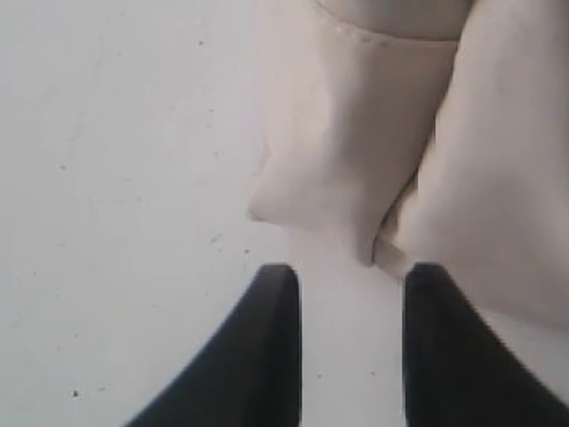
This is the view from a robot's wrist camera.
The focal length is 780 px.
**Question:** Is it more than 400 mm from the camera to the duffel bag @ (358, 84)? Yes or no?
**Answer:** no

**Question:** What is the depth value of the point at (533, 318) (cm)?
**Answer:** Its depth is about 18.9 cm.

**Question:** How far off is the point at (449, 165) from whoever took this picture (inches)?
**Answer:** Somewhere near 6.3 in.

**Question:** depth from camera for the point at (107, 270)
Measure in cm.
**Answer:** Close to 25.0 cm.

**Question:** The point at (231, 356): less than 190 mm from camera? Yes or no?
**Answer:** yes

